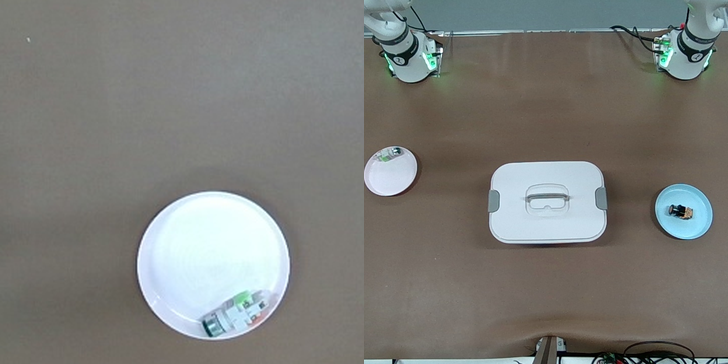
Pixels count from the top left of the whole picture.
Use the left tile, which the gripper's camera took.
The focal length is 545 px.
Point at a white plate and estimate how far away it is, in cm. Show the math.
Location: (199, 252)
Opposite edges: (136, 265), (290, 265)
Span in pixels = 290 − 136 = 154 px
Actual span ≈ 18.8 cm
Depth = focal length × actual span ÷ span in pixels = 545 × 18.8 ÷ 154 = 66.5 cm
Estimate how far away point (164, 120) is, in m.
0.655
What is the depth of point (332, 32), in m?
0.641
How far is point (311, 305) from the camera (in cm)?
68.0
